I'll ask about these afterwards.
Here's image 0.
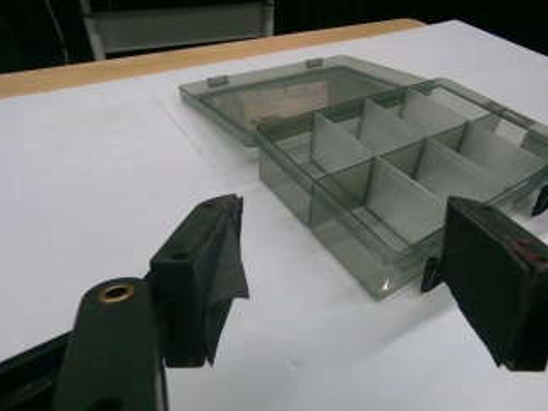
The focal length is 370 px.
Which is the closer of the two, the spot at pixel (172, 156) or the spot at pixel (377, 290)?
the spot at pixel (377, 290)

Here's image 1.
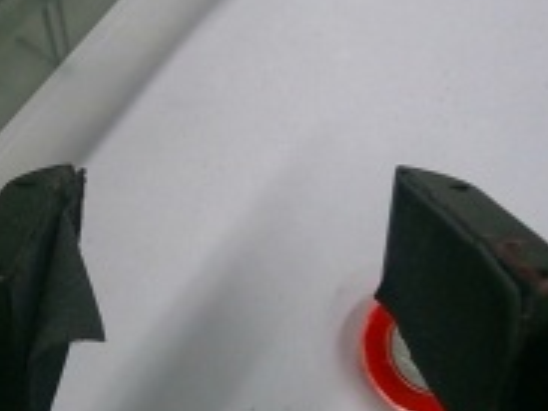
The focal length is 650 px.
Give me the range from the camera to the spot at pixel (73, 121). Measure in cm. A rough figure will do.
16 cm

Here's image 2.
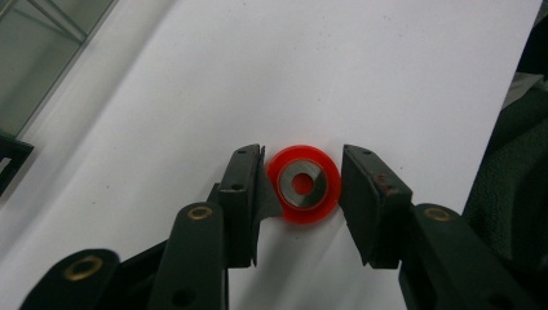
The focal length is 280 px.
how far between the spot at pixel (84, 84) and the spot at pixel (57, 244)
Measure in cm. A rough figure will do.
6 cm

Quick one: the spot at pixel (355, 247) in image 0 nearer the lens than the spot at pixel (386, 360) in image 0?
nope

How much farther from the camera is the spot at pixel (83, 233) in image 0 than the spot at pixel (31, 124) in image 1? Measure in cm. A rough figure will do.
7 cm

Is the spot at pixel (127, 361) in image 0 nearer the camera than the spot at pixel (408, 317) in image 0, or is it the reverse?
the spot at pixel (127, 361) in image 0

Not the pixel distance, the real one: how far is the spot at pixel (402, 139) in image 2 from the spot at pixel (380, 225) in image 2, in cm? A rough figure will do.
6 cm

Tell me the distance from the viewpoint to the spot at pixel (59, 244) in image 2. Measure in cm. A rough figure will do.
10 cm

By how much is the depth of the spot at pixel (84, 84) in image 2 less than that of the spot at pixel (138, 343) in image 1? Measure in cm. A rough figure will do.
3 cm

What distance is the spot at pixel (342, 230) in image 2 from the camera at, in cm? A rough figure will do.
11 cm

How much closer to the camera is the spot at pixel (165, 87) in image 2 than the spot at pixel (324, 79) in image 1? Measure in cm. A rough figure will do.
6 cm

